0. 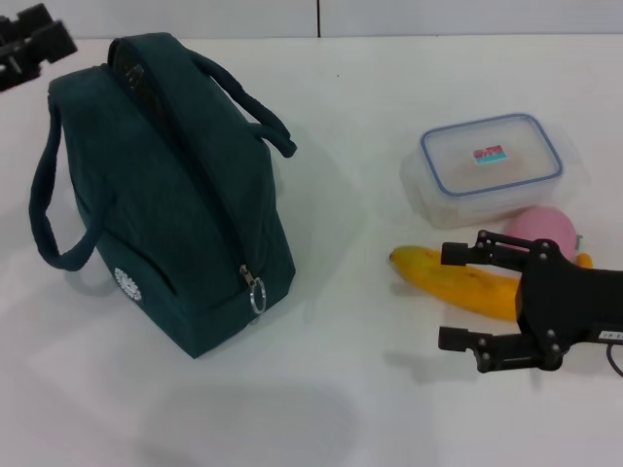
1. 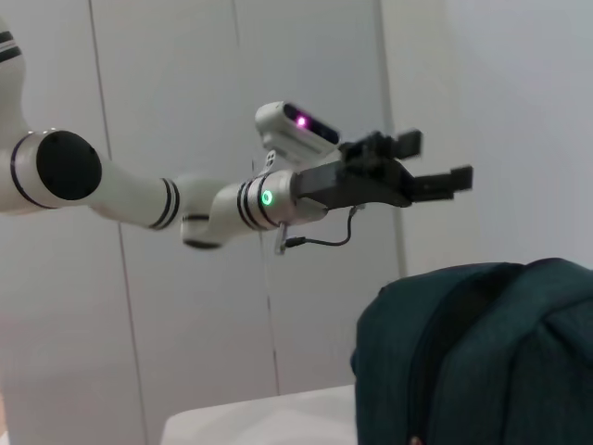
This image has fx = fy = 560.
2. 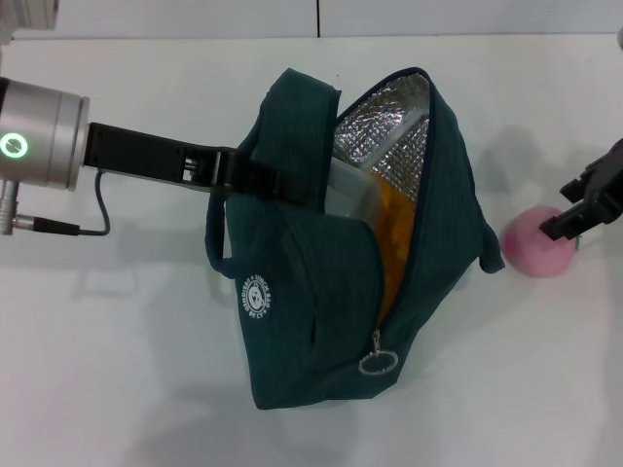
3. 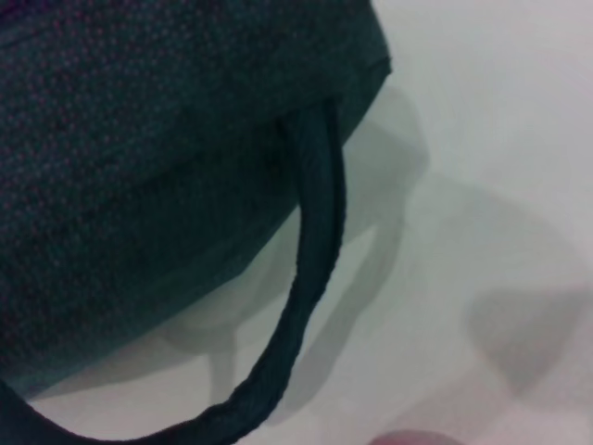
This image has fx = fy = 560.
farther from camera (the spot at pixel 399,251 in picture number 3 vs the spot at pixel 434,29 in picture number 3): the spot at pixel 434,29 in picture number 3
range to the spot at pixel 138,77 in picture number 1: 1.36 m
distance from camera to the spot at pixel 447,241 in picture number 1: 1.13 m
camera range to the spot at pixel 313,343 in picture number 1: 1.43 m
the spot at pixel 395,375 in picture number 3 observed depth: 0.26 m
